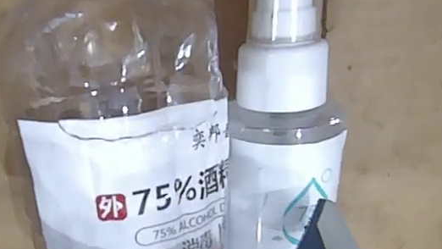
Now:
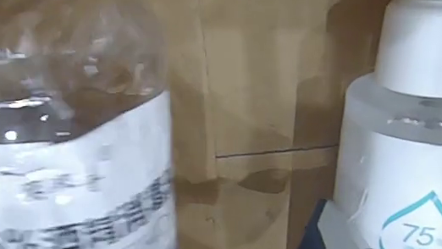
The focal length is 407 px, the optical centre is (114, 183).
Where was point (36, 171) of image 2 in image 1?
moved
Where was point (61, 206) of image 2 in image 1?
moved
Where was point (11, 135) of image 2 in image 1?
moved
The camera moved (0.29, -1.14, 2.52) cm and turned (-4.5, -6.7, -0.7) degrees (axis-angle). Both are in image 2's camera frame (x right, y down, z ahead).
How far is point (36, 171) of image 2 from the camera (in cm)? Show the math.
Same point in image 1: it moved, so can't triangulate
Depth by eye ≈ 7.4 cm
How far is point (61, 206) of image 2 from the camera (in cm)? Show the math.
Same point in image 1: it moved, so can't triangulate
Depth by eye ≈ 7.8 cm
